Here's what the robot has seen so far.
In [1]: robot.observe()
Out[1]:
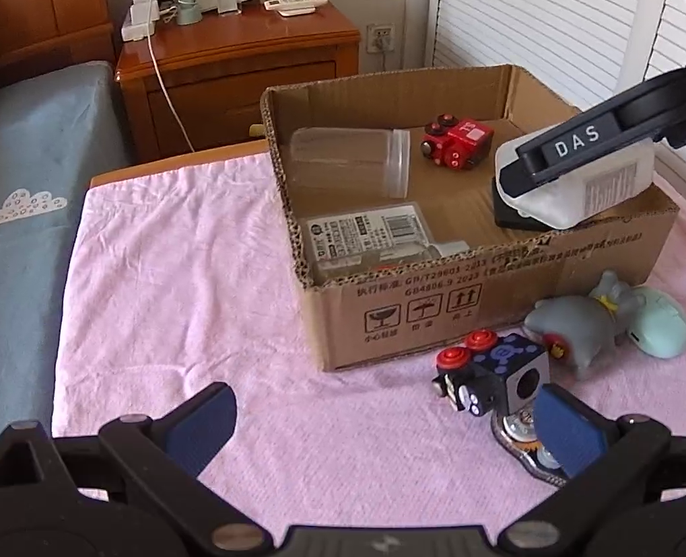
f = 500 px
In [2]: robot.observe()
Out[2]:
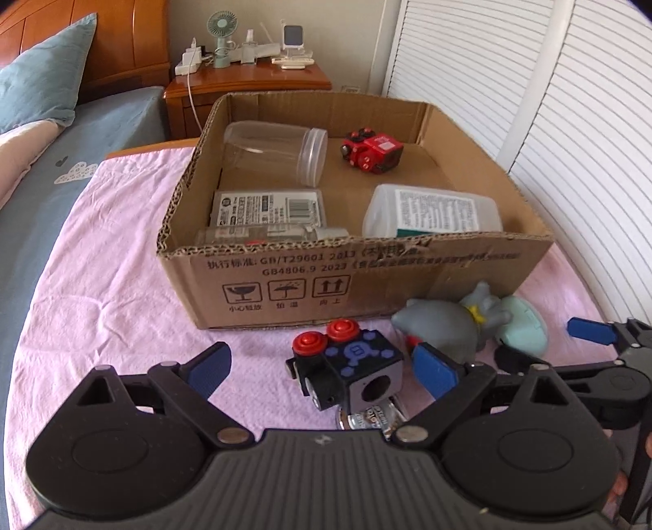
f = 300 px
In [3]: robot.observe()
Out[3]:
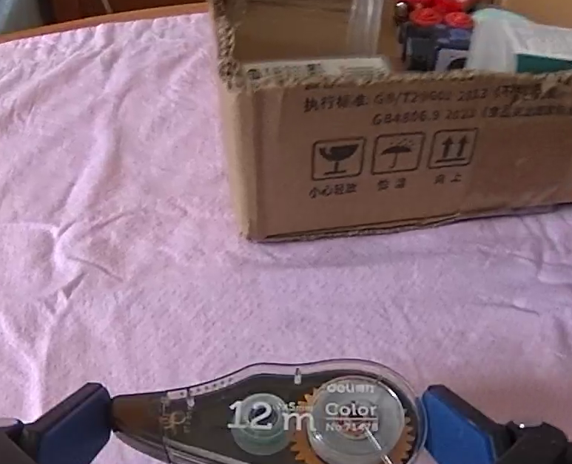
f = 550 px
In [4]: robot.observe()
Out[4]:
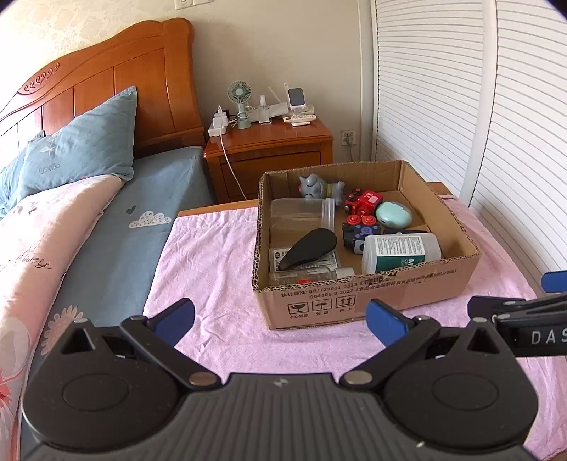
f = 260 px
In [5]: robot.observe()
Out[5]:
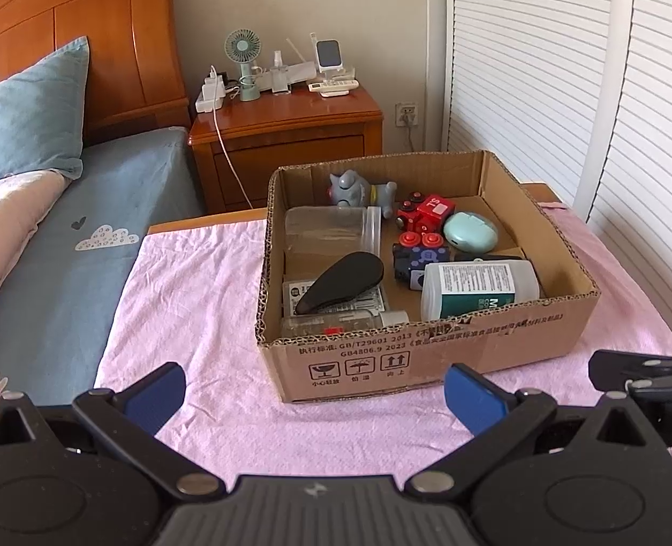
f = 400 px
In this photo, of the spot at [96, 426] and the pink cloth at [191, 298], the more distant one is the pink cloth at [191, 298].
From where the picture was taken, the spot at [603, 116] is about 54.4 centimetres away.
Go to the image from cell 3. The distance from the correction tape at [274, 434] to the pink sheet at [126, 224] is 14.0 centimetres.
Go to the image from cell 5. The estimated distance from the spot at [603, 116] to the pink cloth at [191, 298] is 70.3 centimetres.
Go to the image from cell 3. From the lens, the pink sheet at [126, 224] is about 24.2 centimetres away.
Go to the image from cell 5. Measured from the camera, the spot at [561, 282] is 30.8 centimetres away.
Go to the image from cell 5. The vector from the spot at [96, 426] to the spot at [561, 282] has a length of 34.4 centimetres.
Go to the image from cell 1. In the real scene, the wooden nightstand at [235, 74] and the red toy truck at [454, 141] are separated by 62.9 centimetres, point to point.
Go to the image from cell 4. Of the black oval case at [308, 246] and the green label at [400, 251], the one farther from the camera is the black oval case.
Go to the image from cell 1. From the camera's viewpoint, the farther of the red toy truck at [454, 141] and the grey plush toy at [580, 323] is the red toy truck.
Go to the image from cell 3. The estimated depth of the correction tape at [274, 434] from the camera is 13.2 centimetres.
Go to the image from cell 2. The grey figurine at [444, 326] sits 16.4 centimetres from the camera.
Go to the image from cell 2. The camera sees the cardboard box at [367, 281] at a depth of 17.0 centimetres.
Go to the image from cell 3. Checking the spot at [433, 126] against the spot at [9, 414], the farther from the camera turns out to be the spot at [433, 126].
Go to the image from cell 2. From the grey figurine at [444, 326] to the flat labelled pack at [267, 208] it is 15.2 centimetres.
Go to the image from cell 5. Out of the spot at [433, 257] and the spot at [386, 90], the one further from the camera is the spot at [386, 90].
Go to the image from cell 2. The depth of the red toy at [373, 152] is 28.7 centimetres.
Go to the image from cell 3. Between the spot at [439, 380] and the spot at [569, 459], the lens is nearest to the spot at [569, 459].
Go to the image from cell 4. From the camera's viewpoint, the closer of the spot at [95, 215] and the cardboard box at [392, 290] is the cardboard box at [392, 290].
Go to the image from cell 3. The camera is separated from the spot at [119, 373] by 19.0 centimetres.
